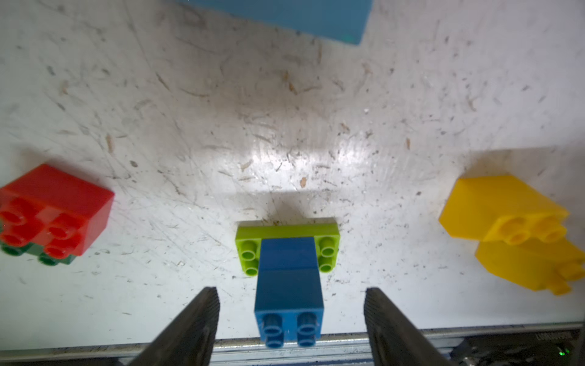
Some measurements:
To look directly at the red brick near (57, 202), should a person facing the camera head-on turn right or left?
right
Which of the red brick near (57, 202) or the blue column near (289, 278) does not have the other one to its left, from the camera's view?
the red brick
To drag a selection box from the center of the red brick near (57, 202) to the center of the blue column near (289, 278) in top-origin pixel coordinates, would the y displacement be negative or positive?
positive
